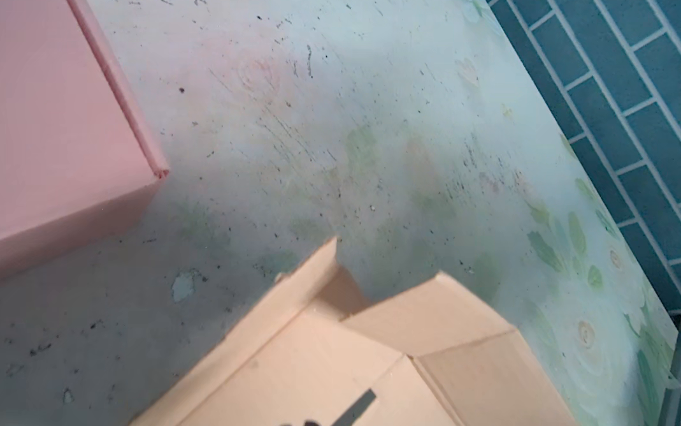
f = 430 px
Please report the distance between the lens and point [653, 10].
55.0 centimetres from the camera.
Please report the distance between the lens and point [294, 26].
32.0 centimetres from the camera.
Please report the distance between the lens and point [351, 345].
15.0 centimetres from the camera.
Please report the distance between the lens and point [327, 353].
14.7 centimetres from the camera.
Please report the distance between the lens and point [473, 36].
52.4 centimetres from the camera.
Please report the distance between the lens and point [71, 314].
16.6 centimetres from the camera.
